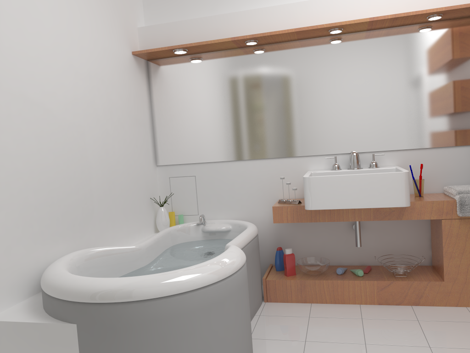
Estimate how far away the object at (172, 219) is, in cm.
347.4
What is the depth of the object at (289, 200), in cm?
301.7
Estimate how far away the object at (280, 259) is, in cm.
317.3
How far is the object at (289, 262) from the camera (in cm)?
303.9
